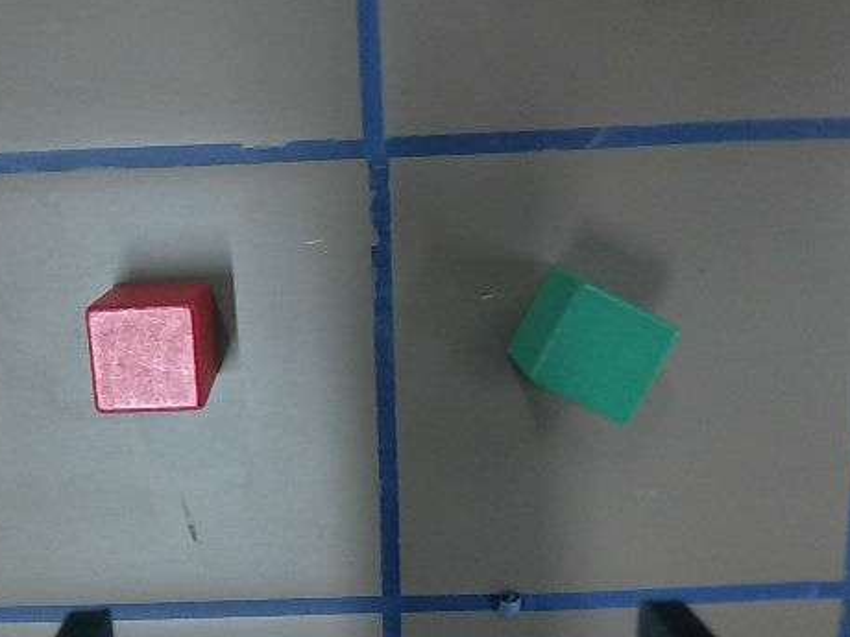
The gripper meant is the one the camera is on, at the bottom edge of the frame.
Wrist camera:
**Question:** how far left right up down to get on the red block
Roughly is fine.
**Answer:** 3 inches left and 1 inch up, then it's aligned.

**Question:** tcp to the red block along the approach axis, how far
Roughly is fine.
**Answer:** 8 inches more.

